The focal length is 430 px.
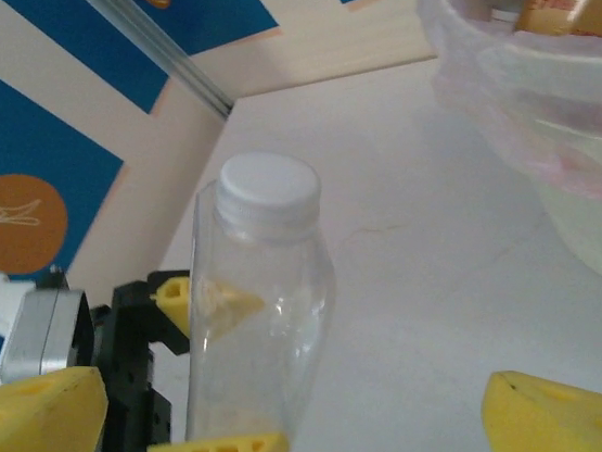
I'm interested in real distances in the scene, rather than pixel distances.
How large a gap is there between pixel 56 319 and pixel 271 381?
0.09 m

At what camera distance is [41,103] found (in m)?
0.69

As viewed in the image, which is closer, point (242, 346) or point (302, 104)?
point (242, 346)

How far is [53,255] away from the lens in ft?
2.33

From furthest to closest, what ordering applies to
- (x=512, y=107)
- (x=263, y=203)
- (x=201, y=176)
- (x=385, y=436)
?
(x=201, y=176), (x=385, y=436), (x=512, y=107), (x=263, y=203)

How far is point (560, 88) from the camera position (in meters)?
0.20

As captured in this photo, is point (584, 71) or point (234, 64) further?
point (234, 64)

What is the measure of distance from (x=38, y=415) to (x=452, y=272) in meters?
0.46

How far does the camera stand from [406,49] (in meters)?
0.66

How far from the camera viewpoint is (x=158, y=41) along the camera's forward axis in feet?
2.67

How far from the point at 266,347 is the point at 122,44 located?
79.3 cm

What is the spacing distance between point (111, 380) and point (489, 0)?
1.021 ft

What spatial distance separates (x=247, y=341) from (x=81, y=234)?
67.9 cm

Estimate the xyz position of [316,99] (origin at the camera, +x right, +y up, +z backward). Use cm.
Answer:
(2.7, 22.6, -77.0)

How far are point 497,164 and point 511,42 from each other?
0.34 meters

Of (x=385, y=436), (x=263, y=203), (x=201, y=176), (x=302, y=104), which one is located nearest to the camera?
(x=263, y=203)

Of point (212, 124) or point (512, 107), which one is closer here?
point (512, 107)

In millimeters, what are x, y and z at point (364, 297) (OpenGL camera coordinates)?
(79, -88, -527)

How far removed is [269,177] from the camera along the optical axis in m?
0.16

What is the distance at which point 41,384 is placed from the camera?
0.08m

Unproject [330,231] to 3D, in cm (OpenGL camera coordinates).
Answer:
(4.1, -0.9, -60.8)

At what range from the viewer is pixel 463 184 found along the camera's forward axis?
52.3 centimetres

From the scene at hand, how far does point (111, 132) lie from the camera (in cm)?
77.9
